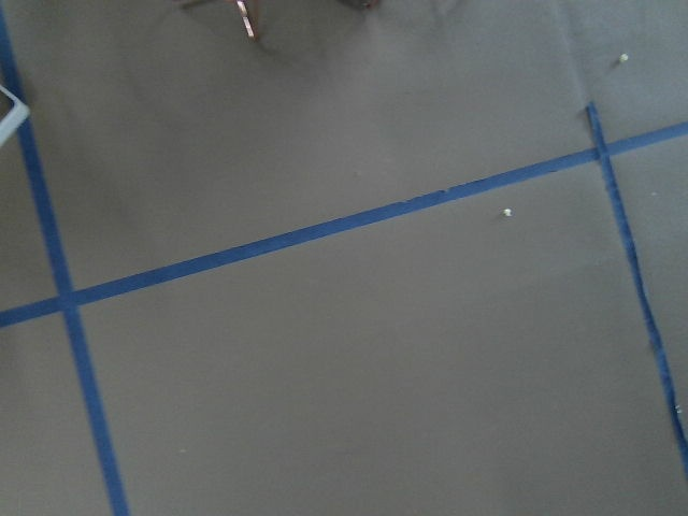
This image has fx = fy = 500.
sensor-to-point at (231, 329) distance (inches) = 13.9
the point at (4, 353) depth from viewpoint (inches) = 13.0
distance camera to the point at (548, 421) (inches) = 15.1
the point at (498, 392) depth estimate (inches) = 14.9
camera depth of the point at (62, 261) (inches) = 13.4
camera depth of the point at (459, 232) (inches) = 15.0
